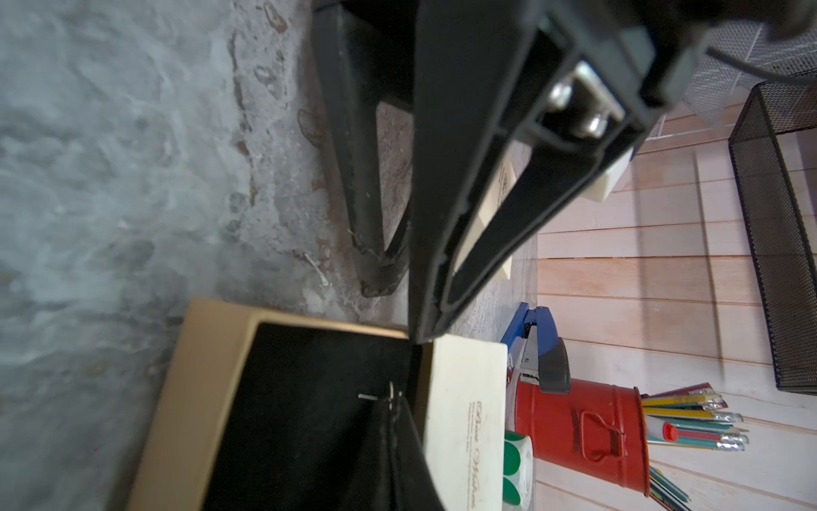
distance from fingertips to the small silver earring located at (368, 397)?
1.2 cm
